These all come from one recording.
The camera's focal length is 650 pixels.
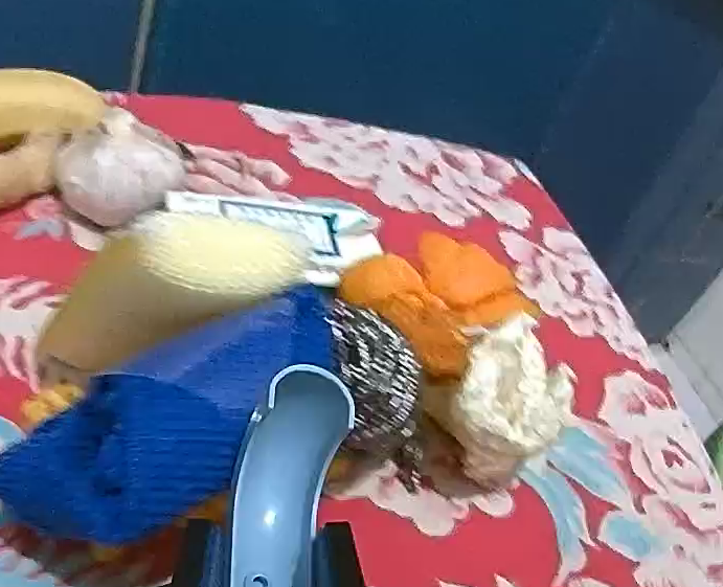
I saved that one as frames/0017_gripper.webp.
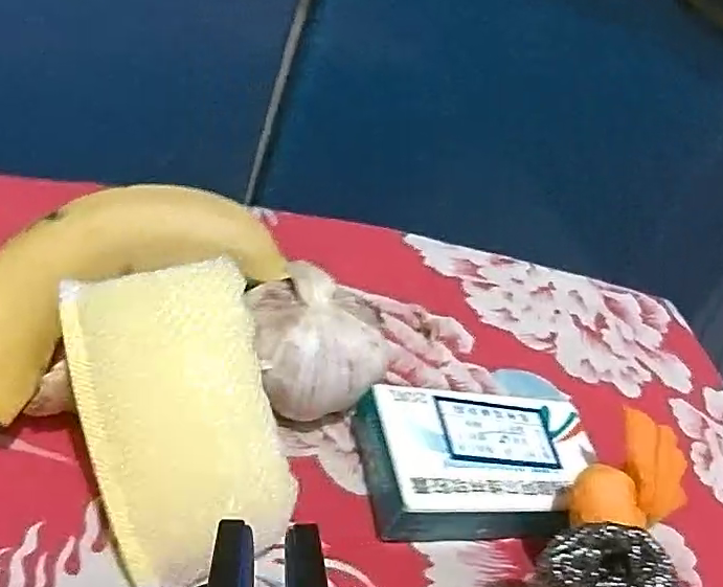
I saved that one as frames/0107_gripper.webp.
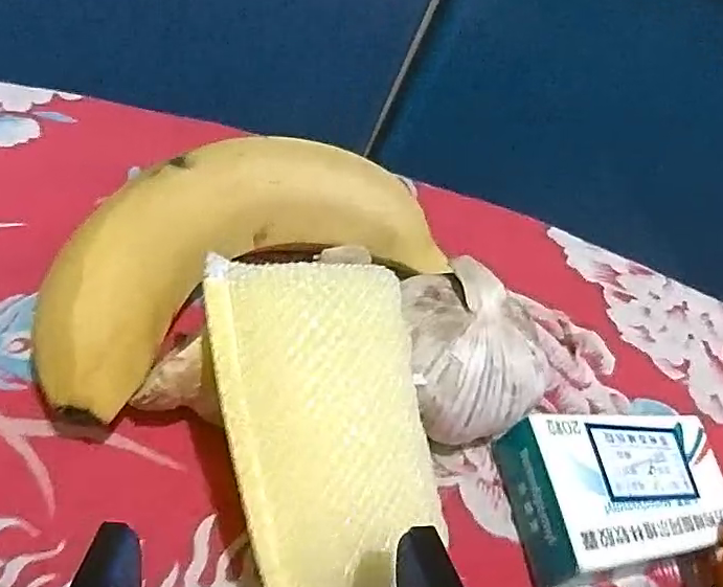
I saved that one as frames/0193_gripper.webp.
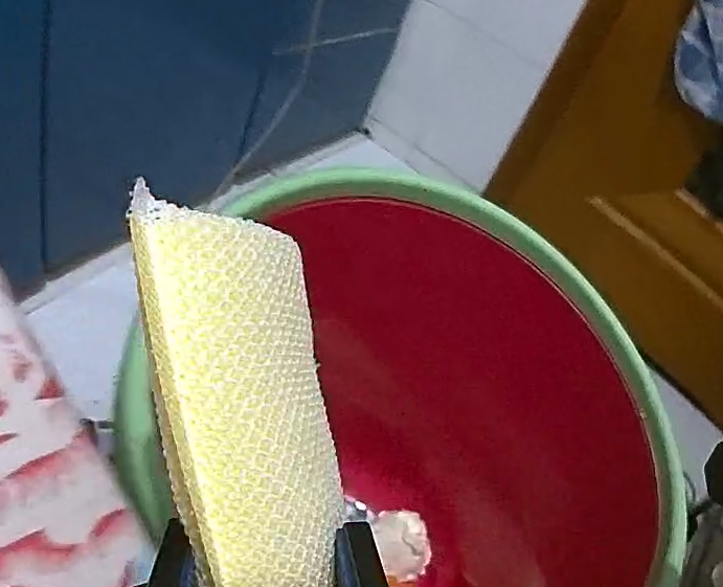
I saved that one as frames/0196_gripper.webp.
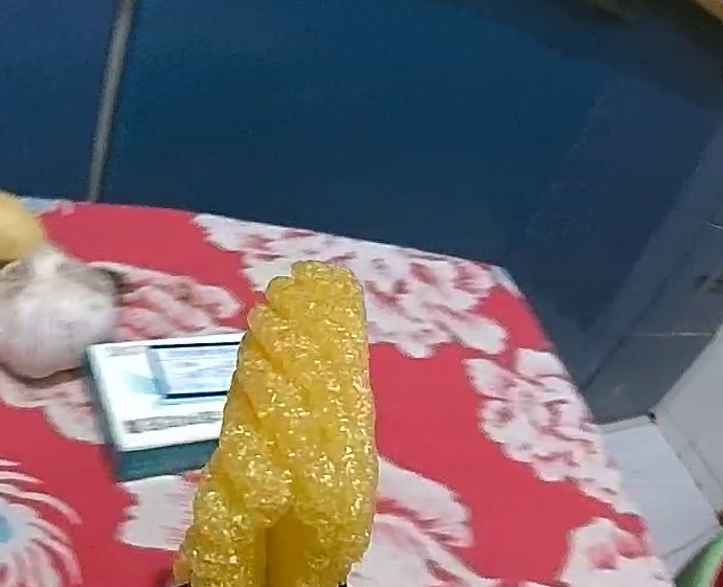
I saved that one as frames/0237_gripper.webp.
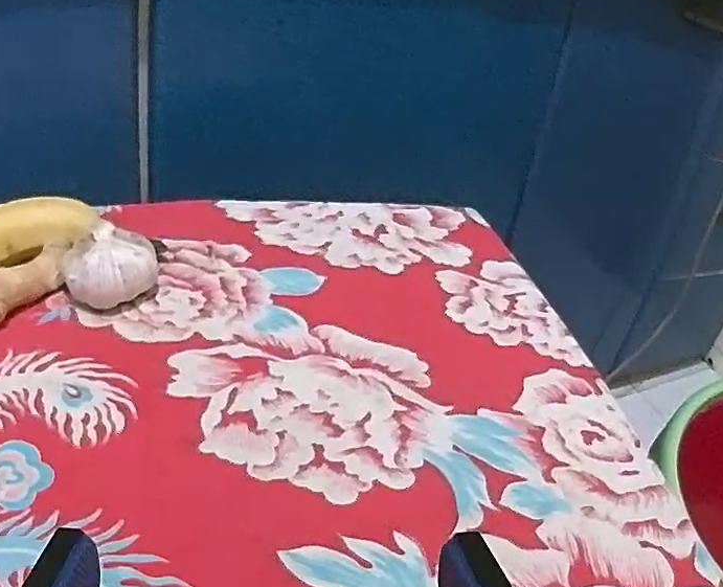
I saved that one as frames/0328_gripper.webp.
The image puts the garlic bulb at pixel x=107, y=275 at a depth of 33 centimeters.
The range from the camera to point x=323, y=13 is 57 centimeters.
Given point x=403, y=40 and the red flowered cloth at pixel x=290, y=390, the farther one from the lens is point x=403, y=40.
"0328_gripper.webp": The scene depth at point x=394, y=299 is 40 centimeters.
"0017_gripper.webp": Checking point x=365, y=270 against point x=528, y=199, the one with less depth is point x=365, y=270.
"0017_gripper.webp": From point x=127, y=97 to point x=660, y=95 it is 69 centimeters.
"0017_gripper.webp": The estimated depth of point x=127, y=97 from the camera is 35 centimeters.
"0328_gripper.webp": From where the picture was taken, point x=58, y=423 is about 27 centimeters away.
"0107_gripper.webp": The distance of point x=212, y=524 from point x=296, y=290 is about 8 centimeters.
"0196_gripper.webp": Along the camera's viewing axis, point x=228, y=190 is 108 centimeters out.
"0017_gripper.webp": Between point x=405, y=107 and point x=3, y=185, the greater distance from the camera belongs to point x=405, y=107.
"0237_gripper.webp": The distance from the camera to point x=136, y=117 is 45 centimeters.
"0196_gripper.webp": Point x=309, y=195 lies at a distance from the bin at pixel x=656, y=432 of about 20 centimeters.
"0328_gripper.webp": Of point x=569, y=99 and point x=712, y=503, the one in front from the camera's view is point x=712, y=503.
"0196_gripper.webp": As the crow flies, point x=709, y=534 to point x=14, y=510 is 97 centimeters.
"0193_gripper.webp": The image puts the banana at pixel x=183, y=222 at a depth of 17 centimeters.
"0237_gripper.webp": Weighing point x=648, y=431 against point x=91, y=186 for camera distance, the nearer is point x=91, y=186.
